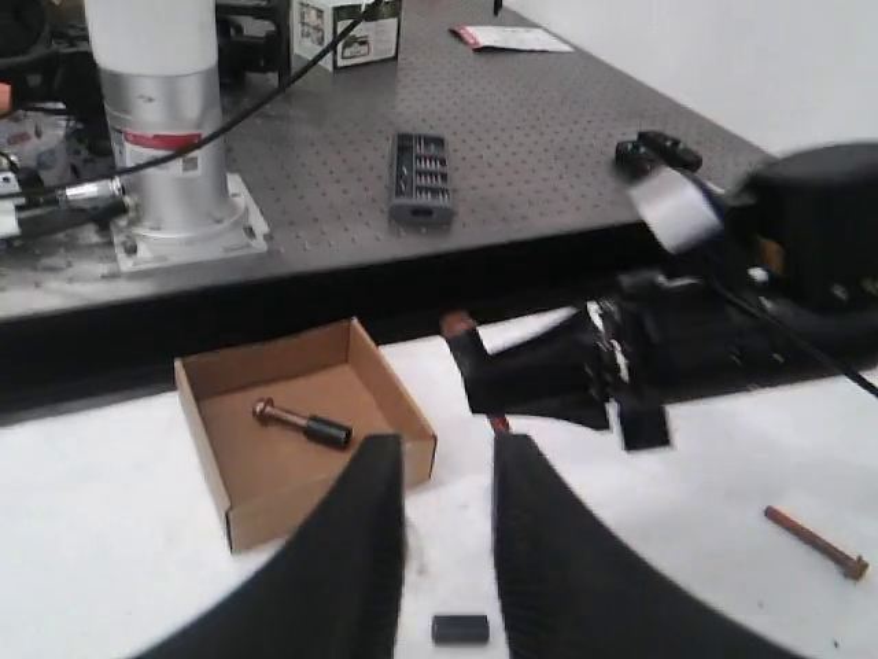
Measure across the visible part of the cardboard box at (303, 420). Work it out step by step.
Physical size ≈ 15.3 cm
Edge pixels: (200, 459), (402, 385)
Apparent size = √((402 - 200)² + (459 - 385)²) = 215 px
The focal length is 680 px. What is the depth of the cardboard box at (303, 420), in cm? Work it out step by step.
Distance = focal length · physical size / apparent size = 680 · 15.3 / 215 = 48.4 cm
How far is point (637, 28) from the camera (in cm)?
113.9
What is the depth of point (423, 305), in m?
0.698
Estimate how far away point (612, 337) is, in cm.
30.3
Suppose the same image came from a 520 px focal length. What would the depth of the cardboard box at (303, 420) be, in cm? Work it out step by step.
Distance = focal length · physical size / apparent size = 520 · 15.3 / 215 = 37.0 cm
